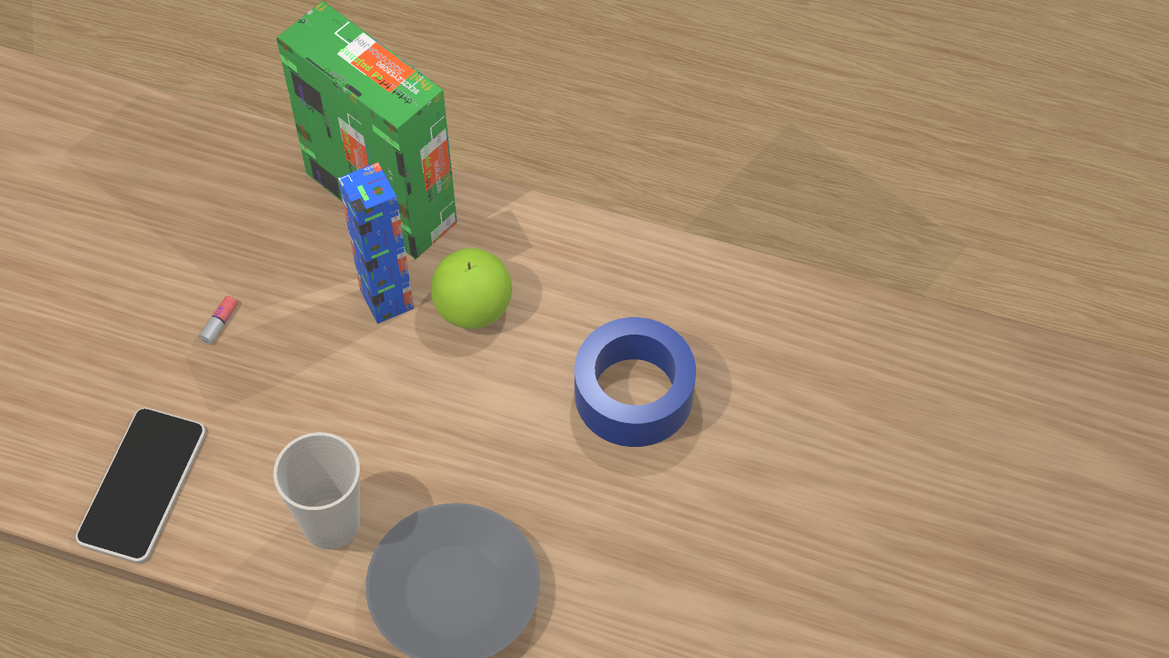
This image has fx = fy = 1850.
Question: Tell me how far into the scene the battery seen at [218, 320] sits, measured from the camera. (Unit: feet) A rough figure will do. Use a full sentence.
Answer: In this image, the depth of the battery seen at [218, 320] is roughly 6 ft.

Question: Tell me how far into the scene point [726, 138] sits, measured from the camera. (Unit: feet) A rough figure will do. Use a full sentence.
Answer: In this image, the depth of point [726, 138] is roughly 10 ft.

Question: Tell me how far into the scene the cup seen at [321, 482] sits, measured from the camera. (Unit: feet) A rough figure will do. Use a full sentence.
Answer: In this image, the depth of the cup seen at [321, 482] is roughly 6 ft.

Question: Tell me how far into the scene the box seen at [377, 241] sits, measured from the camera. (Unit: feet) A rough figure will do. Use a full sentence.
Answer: In this image, the depth of the box seen at [377, 241] is roughly 6 ft.

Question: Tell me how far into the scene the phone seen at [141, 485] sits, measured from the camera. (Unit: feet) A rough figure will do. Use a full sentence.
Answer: In this image, the depth of the phone seen at [141, 485] is roughly 6 ft.

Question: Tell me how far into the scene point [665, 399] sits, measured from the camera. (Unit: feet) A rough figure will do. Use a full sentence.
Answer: In this image, the depth of point [665, 399] is roughly 6 ft.

